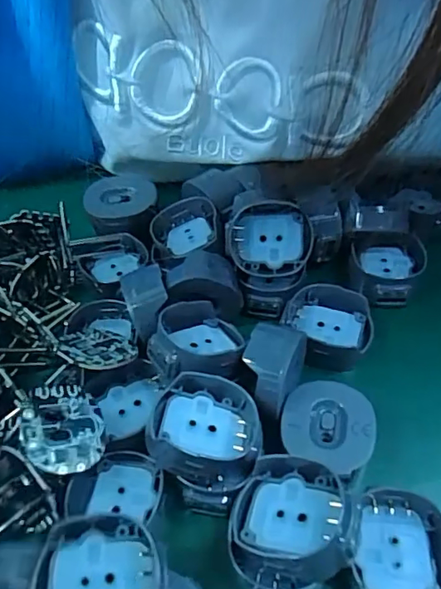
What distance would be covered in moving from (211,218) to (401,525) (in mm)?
119

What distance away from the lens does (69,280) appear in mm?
199

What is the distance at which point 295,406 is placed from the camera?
146 millimetres

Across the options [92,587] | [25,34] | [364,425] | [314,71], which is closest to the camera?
[92,587]

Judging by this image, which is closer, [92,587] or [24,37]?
[92,587]

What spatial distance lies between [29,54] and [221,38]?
73 mm

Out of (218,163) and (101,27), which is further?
(218,163)

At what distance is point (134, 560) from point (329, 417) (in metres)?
0.063

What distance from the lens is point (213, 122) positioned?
20.0 cm

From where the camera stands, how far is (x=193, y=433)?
0.449 ft

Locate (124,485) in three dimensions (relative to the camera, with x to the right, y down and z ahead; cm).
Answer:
(-2.6, 5.2, 14.1)

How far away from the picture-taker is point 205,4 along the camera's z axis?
17.5 centimetres

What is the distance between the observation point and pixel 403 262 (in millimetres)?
194

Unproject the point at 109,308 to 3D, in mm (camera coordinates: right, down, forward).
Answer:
(-39, 5, 181)

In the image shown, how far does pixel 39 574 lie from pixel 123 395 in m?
0.058

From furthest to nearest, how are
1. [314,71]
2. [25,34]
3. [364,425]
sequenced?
[25,34]
[314,71]
[364,425]

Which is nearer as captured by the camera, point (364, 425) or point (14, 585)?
point (14, 585)

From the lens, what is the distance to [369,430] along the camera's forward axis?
14.1 centimetres

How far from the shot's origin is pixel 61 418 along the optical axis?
13.7 cm

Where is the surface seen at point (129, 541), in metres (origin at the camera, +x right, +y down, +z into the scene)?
(-0.021, 0.056, 0.116)

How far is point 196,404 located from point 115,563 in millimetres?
45

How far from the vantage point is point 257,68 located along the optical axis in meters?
0.182

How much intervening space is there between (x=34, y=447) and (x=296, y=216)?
108mm
